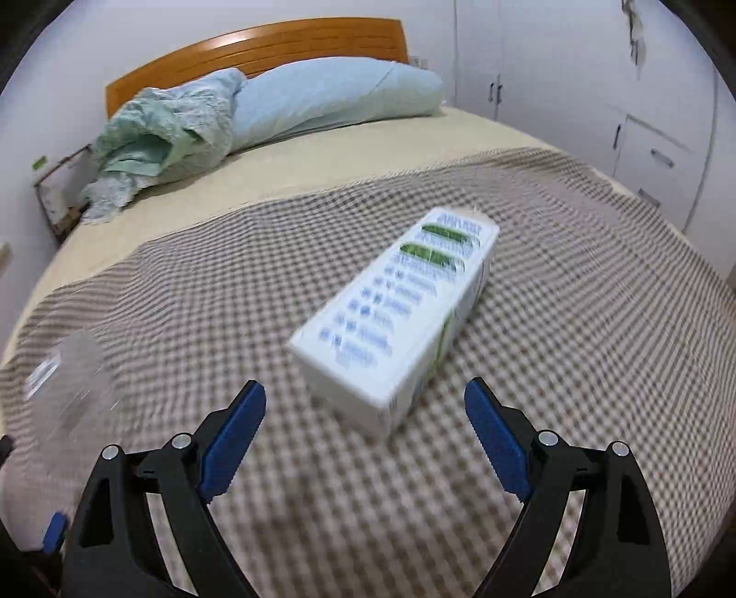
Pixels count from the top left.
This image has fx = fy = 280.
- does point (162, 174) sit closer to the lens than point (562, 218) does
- No
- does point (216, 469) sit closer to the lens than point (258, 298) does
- Yes
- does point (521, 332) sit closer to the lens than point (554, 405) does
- No
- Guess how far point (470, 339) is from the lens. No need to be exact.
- 0.22 m from the camera.
